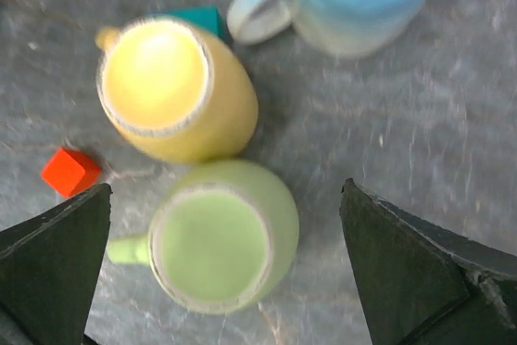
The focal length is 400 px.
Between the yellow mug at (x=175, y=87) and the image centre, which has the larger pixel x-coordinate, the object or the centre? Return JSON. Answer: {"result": "the centre"}
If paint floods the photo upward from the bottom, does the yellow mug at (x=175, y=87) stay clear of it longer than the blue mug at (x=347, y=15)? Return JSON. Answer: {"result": "no"}
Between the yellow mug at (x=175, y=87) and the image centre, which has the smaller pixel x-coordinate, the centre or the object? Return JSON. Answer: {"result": "the object"}
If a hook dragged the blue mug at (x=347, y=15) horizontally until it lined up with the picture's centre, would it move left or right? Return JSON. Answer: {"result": "left"}
